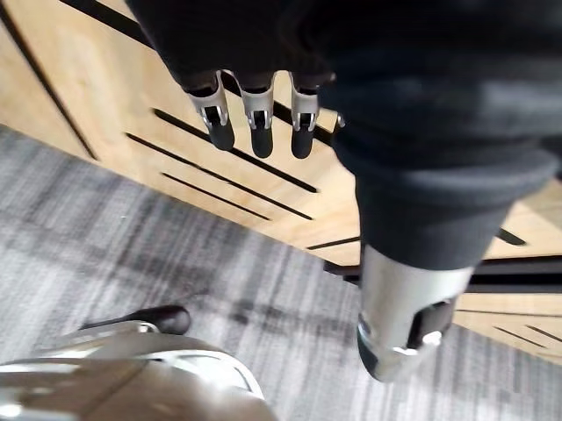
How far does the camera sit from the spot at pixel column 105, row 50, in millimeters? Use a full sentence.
The depth of the spot at pixel column 105, row 50 is 172 mm.
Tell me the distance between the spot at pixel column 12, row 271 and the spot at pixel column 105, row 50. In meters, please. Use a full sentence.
The direct distance between the spot at pixel column 12, row 271 and the spot at pixel column 105, row 50 works out to 0.653 m.
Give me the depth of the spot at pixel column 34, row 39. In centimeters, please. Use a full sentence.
In this image, the depth of the spot at pixel column 34, row 39 is roughly 18.1 cm.
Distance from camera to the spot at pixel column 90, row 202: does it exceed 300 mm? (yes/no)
yes
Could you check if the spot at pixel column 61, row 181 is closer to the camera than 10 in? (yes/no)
no
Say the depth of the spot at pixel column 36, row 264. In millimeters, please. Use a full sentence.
The camera is separated from the spot at pixel column 36, row 264 by 578 mm.
